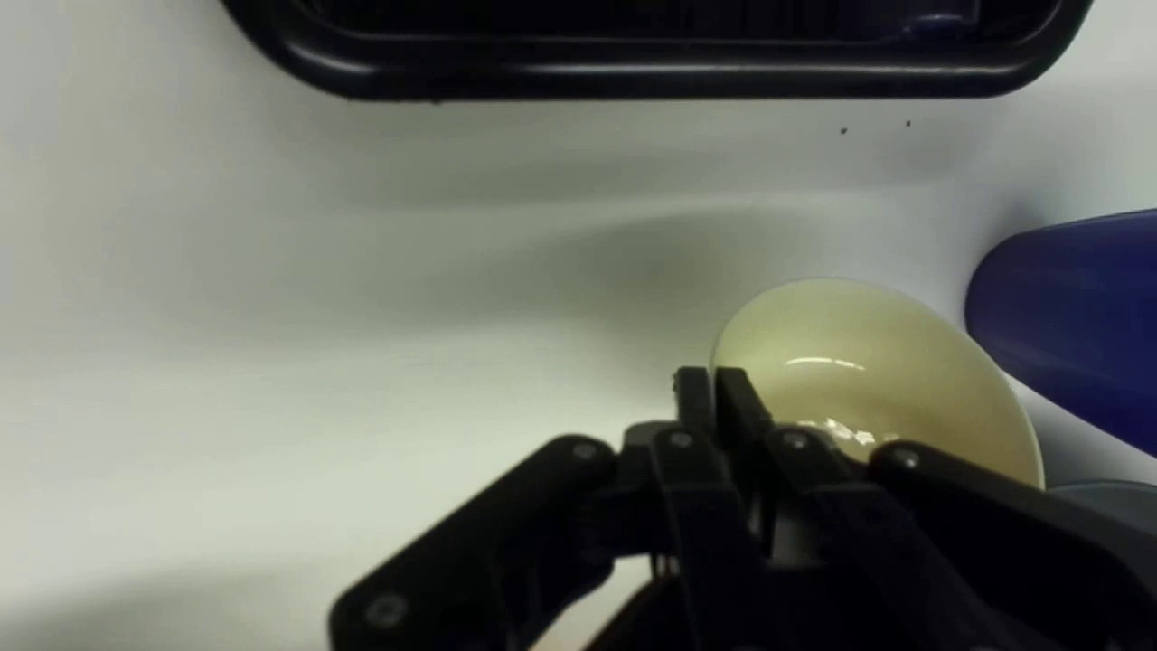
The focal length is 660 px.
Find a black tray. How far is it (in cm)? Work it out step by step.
Pixel: (670, 82)
Opposite edges: (260, 51), (1065, 51)
Size in pixels = 1065 − 260 = 805 px
True size ≈ 22.2 cm
Distance from the camera = focal length × true size / size in pixels = 660 × 22.2 / 805 = 18.2 cm
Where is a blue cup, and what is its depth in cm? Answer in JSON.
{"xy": [1076, 316], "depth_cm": 18.9}
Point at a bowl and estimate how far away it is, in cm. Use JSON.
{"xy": [868, 362], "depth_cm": 18.6}
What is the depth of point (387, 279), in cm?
19.4
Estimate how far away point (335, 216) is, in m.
0.19
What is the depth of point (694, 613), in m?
0.08
